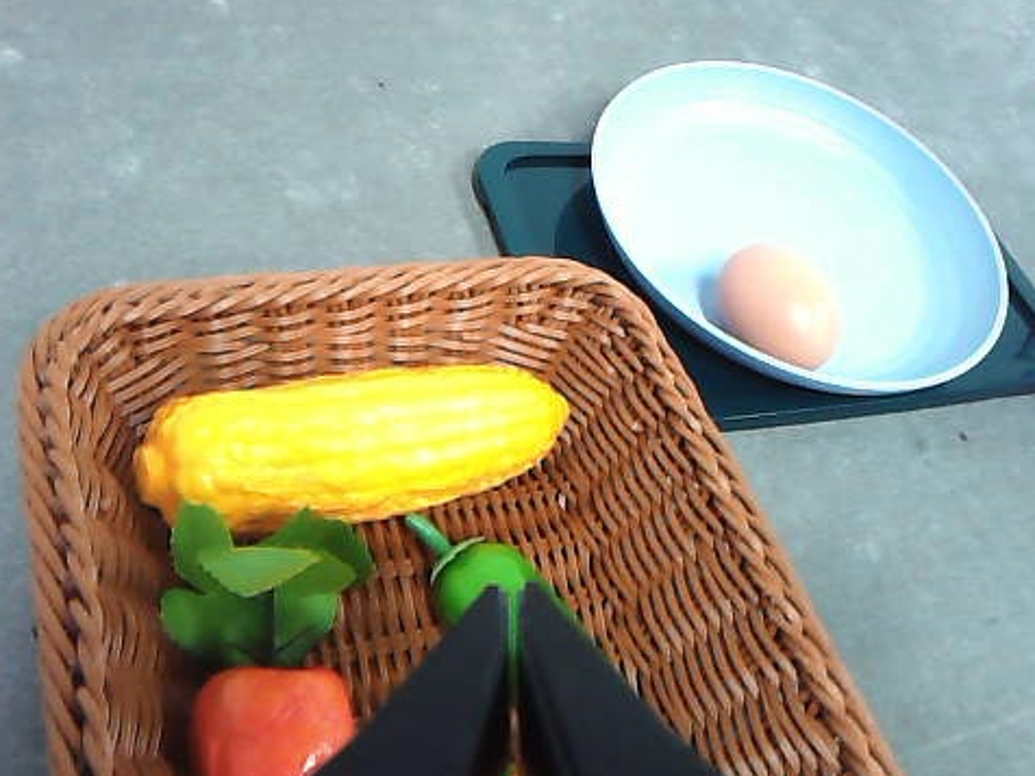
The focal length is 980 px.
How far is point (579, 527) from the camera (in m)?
0.34
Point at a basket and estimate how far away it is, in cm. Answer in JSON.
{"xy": [640, 518], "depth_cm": 32.4}
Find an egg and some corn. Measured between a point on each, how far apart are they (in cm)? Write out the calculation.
Egg: pixel (775, 296), depth: about 40.0 cm
Corn: pixel (359, 446), depth: about 28.5 cm
Gap across the image: about 15.8 cm
Depth gap = 40.0 - 28.5 = 11.5 cm
Total distance = sqrt(gap across the image^2 + depth gap^2) = sqrt(15.8^2 + 11.5^2) = 19.5 cm
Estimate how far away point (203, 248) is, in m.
0.39
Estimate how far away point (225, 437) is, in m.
0.27
